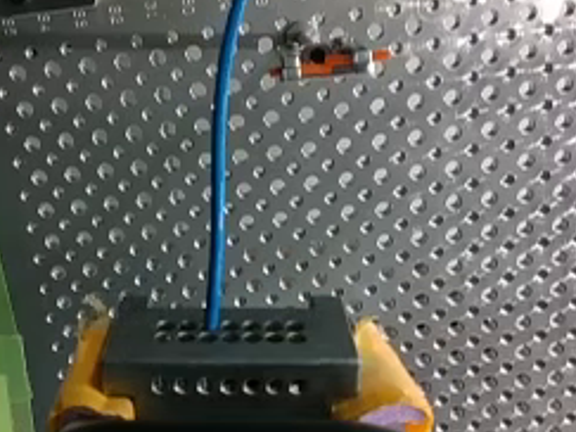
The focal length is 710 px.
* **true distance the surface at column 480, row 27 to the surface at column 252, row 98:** 12.7 cm
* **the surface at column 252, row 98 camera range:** 41.0 cm
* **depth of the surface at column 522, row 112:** 41.6 cm
